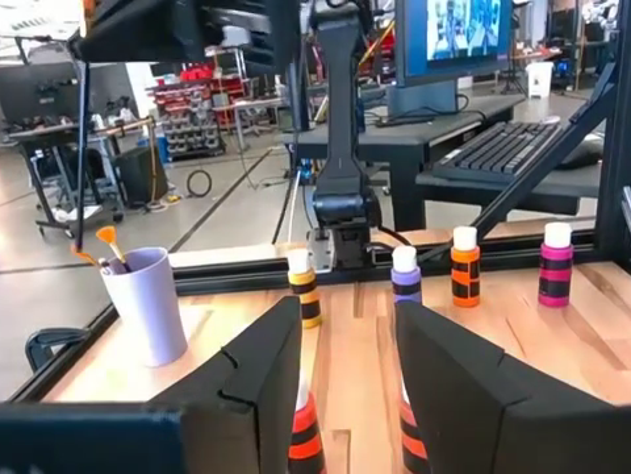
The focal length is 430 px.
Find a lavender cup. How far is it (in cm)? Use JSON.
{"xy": [150, 310], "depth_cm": 48.5}
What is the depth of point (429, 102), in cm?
104.0
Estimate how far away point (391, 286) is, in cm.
61.6
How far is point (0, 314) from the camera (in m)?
2.617
